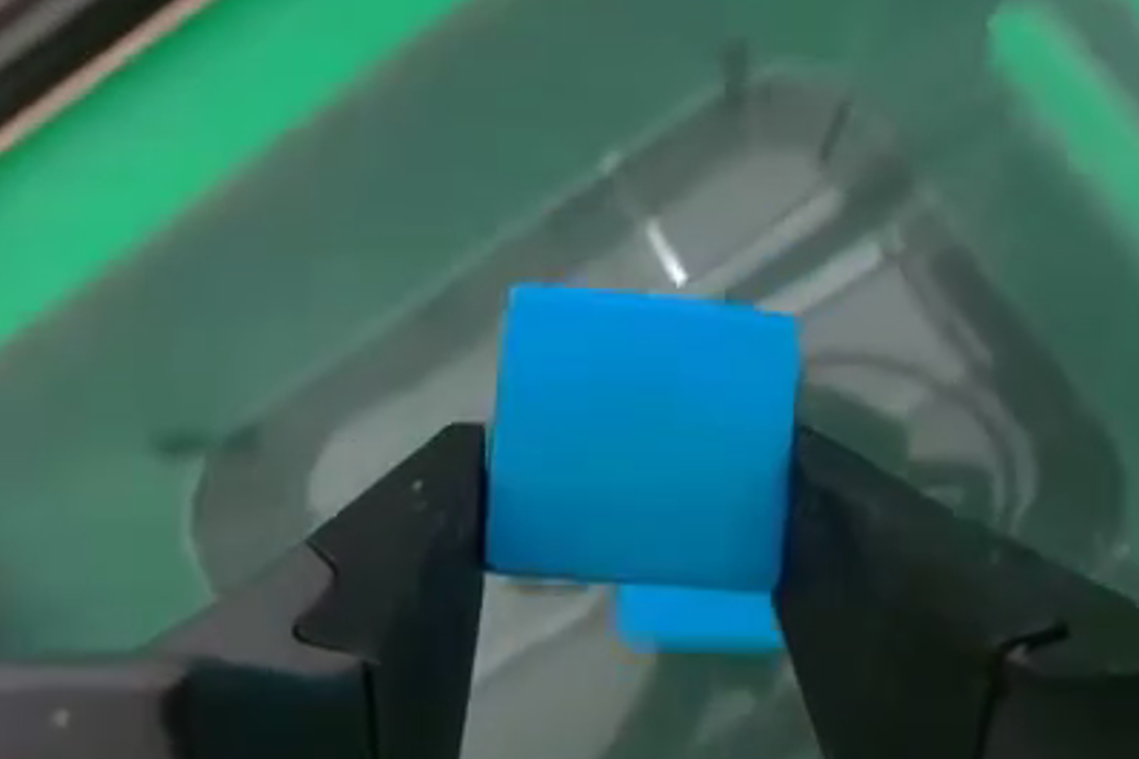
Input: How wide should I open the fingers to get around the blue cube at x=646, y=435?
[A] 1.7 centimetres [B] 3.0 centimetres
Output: B
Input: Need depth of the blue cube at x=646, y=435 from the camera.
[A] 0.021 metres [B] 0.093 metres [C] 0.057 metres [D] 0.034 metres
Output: B
